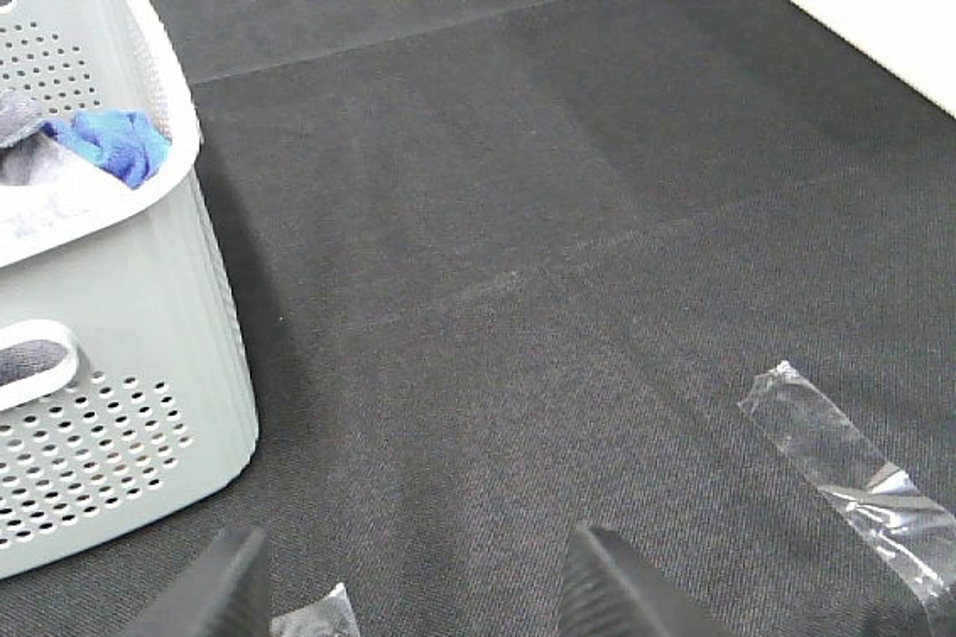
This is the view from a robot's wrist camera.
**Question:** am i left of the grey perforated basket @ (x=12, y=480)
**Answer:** no

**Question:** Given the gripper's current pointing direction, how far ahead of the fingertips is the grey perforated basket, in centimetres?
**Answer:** 22.2 cm

